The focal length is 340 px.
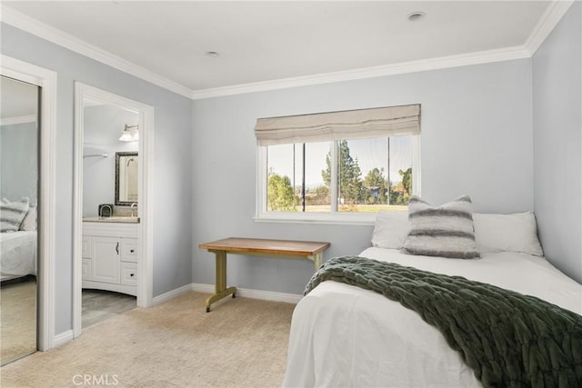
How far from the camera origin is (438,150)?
3174 millimetres

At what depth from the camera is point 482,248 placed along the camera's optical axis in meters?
2.64

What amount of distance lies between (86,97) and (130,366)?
2198 mm

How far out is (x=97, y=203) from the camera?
15.7ft

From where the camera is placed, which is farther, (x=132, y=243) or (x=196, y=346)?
(x=132, y=243)

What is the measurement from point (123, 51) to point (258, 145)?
5.20 feet

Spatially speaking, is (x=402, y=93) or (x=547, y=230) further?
(x=402, y=93)

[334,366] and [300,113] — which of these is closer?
[334,366]

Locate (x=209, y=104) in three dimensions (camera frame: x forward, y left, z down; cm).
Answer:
(409, 98, -108)

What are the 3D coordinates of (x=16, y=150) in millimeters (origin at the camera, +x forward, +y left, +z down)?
(2410, 1948, -310)

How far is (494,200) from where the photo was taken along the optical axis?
300cm

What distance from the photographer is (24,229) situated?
8.11ft

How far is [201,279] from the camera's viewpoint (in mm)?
4105

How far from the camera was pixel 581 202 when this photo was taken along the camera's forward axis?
200 cm

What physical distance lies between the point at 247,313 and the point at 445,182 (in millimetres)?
2260

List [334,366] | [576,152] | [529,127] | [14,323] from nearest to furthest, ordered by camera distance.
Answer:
[334,366] < [576,152] < [14,323] < [529,127]

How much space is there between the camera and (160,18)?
242 cm

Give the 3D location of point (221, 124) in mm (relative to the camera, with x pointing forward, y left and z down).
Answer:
(4039, 828, -823)

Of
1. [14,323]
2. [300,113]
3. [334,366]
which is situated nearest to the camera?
[334,366]

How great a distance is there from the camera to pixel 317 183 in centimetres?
375

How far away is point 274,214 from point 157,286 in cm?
147

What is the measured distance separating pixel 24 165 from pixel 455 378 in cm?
294

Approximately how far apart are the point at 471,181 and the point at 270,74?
222 cm
